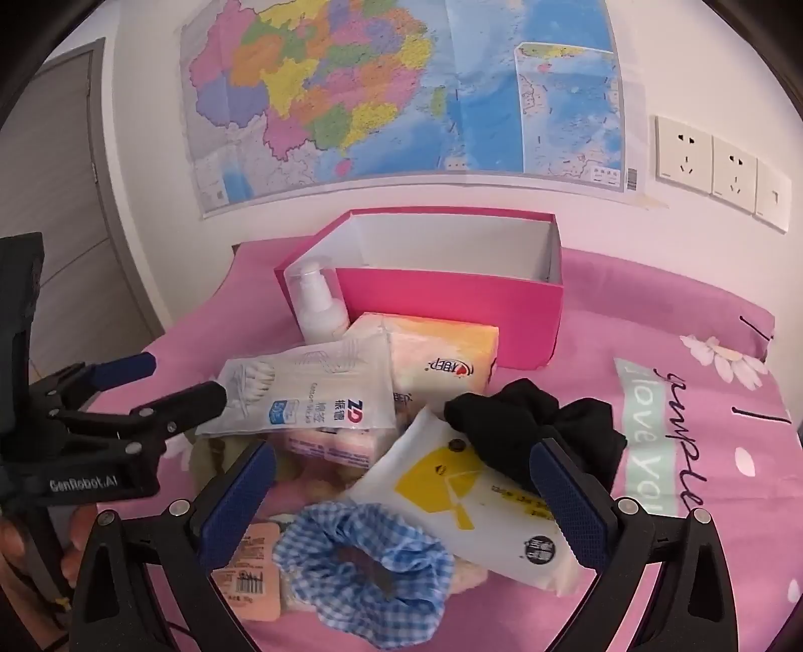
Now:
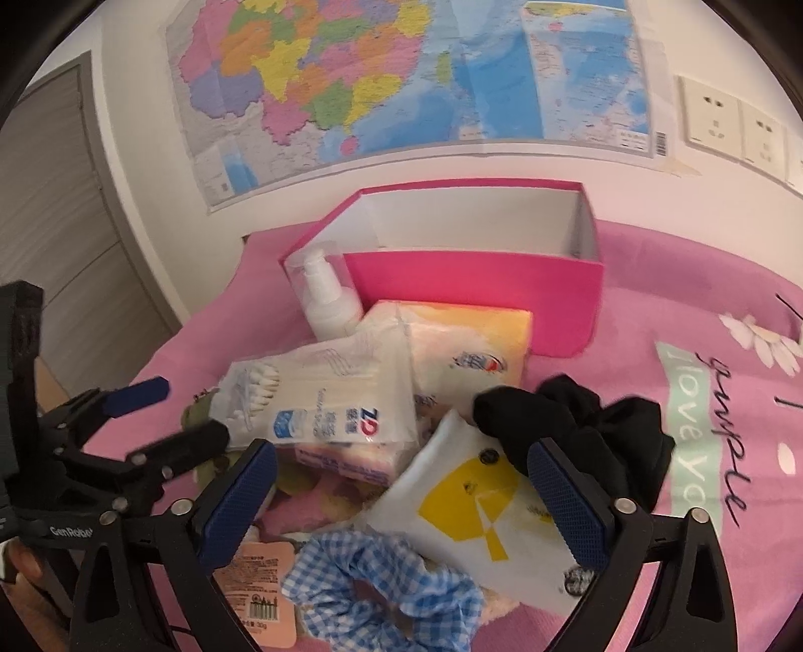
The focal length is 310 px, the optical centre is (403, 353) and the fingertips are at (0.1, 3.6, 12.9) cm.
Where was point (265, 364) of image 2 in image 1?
[261, 361]
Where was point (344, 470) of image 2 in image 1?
[329, 455]
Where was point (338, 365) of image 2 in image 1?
[328, 364]
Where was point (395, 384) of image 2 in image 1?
[378, 381]
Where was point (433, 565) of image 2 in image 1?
[411, 523]
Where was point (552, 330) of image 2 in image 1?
[517, 345]
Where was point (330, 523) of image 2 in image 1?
[315, 503]
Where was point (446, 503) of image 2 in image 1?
[420, 482]
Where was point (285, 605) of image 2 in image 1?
[271, 578]
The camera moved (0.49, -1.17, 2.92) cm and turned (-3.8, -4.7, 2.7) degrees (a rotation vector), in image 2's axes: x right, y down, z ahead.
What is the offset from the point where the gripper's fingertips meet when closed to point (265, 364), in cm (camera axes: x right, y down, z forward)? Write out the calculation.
Match in image 1: (261, 361)
Lens distortion: too large to triangulate
Depth by eye ~ 20.5 cm
Right of the camera ~ -9.8 cm
Down from the camera ~ 0.8 cm
From the fingertips = (right, down, depth) - fingertips = (-9.8, 0.8, 20.5) - (0.1, 3.6, 12.9) = (-9.9, -2.8, 7.6) cm
Between the fingers? no
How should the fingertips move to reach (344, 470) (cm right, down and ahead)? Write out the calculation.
Match in image 1: (329, 455)
Lens distortion: small
Without the rotation = (329, 455) rotated by (3.8, 4.7, -2.7) degrees = (361, 434)
Disparity in y = 434 - 470 = -36 px
Pixels from centre = 434 - 353 = 81 px
Depth = (focal length * move down - pixels from centre * move ahead) / disparity = (310 * (-1.17) - 81 * 2.92) / (-36) = (-362.7 - 236.52) / (-36) = -599.22 / (-36) = 16.6 cm
Right of the camera ~ -3.4 cm
Down from the camera ~ 6.7 cm
From the fingertips = (right, down, depth) - fingertips = (-3.4, 6.7, 16.6) - (0.1, 3.6, 12.9) = (-3.5, 3.1, 3.7) cm
Between the fingers? no
